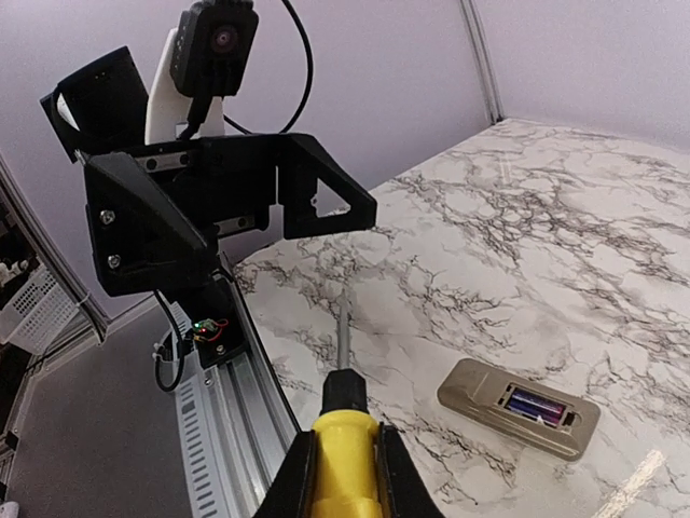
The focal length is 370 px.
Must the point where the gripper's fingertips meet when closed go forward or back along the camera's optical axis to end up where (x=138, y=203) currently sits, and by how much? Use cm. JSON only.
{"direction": "forward", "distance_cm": 3.1}

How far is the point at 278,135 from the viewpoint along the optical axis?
21.5 cm

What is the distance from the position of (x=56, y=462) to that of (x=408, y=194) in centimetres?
70.7

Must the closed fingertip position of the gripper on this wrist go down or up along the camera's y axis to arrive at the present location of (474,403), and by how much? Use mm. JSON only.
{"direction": "down", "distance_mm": 62}

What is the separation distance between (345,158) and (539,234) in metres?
0.442

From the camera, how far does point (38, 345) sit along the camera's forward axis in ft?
2.196

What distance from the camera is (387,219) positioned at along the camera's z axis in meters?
0.583

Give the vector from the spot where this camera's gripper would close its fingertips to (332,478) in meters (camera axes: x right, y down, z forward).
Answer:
(-0.003, -0.001, -0.020)

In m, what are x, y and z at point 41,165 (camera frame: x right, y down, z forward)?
(-0.524, -0.161, 0.503)

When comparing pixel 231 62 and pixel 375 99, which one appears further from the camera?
pixel 375 99

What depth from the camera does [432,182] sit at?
0.636m

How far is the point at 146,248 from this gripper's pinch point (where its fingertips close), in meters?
0.125

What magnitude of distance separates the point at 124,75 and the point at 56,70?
0.473 meters

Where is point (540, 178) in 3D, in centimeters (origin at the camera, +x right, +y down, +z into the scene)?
(32.1, -12.3, 51.7)

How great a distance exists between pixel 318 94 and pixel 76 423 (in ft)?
2.345

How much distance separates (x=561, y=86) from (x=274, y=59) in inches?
23.16

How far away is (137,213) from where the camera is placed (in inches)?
4.94

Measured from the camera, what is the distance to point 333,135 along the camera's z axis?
72.0 centimetres

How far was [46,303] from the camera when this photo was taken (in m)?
0.678

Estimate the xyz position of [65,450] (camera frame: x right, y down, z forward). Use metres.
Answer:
(-0.391, 0.278, 0.386)

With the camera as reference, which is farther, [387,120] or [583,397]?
[387,120]

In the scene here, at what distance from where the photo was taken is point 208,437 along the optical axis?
0.345 m

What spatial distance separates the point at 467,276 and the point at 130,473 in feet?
1.475

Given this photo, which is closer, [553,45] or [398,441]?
[398,441]

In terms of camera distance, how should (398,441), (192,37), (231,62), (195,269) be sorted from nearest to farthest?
(398,441) → (195,269) → (192,37) → (231,62)

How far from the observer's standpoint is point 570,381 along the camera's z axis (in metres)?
0.255

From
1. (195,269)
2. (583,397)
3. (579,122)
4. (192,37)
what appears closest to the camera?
(195,269)
